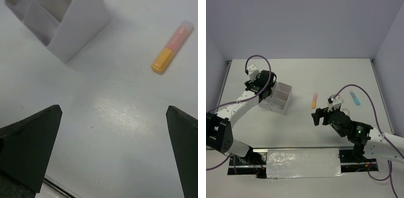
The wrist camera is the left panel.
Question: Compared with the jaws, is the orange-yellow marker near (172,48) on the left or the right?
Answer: Right, I think.

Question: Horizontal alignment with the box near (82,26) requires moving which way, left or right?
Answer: Left, as far as I can tell.

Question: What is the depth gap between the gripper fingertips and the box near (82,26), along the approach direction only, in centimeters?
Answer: That'd be 23.6 centimeters.

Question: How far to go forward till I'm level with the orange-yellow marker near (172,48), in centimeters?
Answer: Close to 19.1 centimeters.

